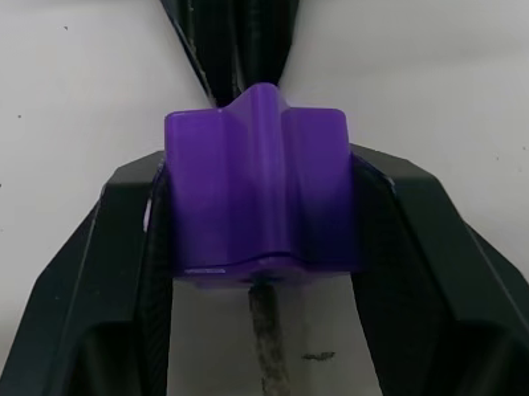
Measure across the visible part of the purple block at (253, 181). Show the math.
Actual span ≈ 2.9 cm
Edge pixels: (170, 188), (350, 175)
Span in pixels = √((350 − 170)² + (188 − 175)²) = 180 px
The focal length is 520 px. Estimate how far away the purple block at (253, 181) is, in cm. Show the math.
Distance from the camera = focal length × actual span / span in pixels = 520 × 2.9 / 180 = 8.4 cm
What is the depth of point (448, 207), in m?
0.070
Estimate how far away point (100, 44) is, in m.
0.118
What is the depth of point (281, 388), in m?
0.091
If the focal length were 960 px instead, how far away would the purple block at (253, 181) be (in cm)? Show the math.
Distance from the camera = focal length × actual span / span in pixels = 960 × 2.9 / 180 = 15.5 cm
